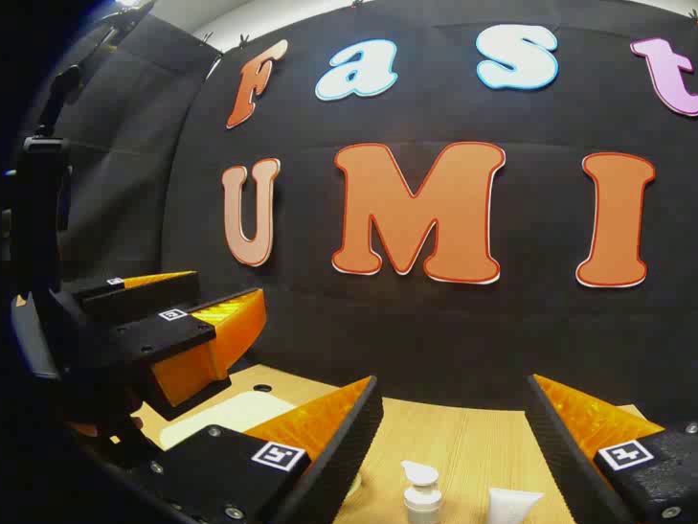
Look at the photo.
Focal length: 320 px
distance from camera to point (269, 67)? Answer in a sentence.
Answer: The depth is 80.7 cm.
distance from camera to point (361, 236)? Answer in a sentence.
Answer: The depth is 65.4 cm.
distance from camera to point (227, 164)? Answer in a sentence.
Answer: The depth is 86.5 cm.
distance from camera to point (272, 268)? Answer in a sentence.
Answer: The depth is 78.8 cm.
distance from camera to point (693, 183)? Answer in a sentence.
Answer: The depth is 29.7 cm.
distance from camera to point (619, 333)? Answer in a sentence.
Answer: The depth is 42.9 cm.
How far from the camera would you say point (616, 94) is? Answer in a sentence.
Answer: The camera is 35.9 cm from point (616, 94).
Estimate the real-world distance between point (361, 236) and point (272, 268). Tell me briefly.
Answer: roughly 27.8 cm
